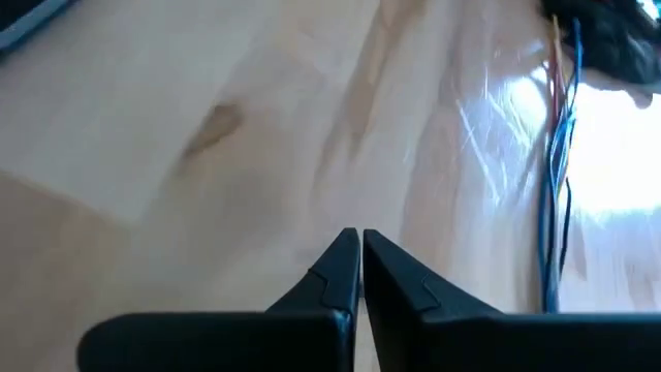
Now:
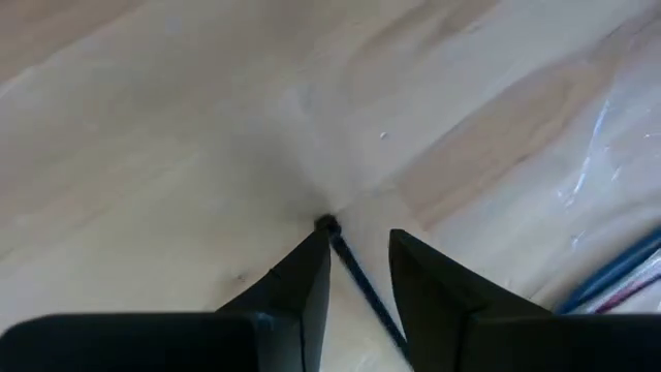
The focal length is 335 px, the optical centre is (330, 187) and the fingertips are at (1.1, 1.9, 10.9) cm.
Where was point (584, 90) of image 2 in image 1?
[453, 127]
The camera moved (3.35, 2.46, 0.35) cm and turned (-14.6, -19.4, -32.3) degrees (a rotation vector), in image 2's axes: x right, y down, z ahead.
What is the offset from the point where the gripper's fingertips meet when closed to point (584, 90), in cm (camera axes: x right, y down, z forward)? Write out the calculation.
Match in image 1: (453, 127)
Lens distortion: small
With the camera's turn undone = (453, 127) rotated by (14.6, 19.4, 32.3) degrees = (661, 151)
Shift in x = 661 - 584 = 77 px
Pixels from centre = 661 - 330 = 331 px
Depth = (focal length × move right - pixels from centre × move ahead) / shift = (335 × 3.35 - 331 × 0.35) / 77 = (1122.25 - 115.85) / 77 = 1006.4 / 77 = 13.1 cm
Right of the camera = (x - centre x) × depth / focal length = (584 - 330) × 13.1 / 335 = 9.9 cm
Down from the camera = (y - centre y) × depth / focal length = (90 - 187) × 13.1 / 335 = -3.8 cm
From the fingertips = (right, down, depth) - fingertips = (9.9, -3.8, 13.1) - (1.1, 1.9, 10.9) = (8.8, -5.7, 2.2) cm
Between the fingers? no
